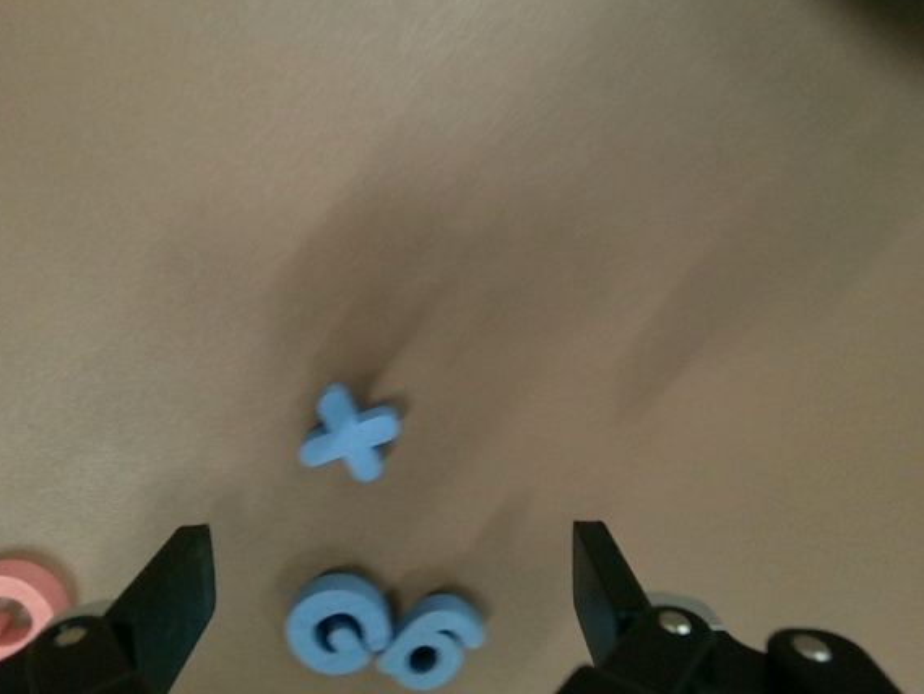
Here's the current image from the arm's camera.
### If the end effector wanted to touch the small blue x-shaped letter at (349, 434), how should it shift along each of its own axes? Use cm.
1.3 left; 2.0 up; 2.1 forward

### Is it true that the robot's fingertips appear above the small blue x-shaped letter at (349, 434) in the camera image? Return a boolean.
False

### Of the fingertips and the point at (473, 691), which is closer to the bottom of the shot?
The point at (473, 691)

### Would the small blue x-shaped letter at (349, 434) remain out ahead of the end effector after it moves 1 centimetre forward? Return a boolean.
True

